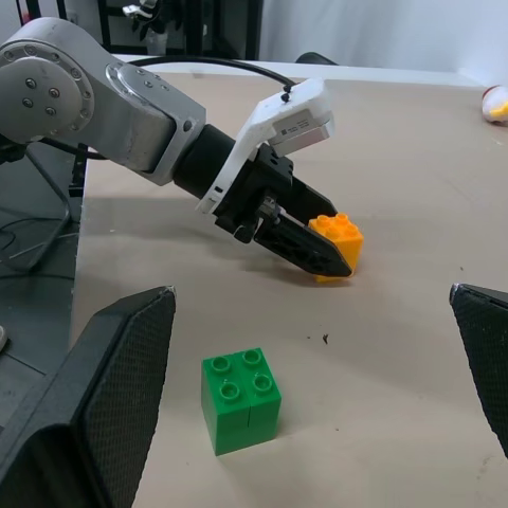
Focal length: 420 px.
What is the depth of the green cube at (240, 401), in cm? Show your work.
Actual size ≈ 4.5 cm
Edge pixels: (228, 354), (253, 445)
Apparent size = √((253 − 228)² + (445 − 354)²) = 94 px
Distance = focal length × actual size / apparent size = 420 × 4.5 / 94 = 20.1 cm
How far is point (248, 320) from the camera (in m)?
0.271
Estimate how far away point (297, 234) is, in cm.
28.1
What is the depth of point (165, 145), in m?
0.260
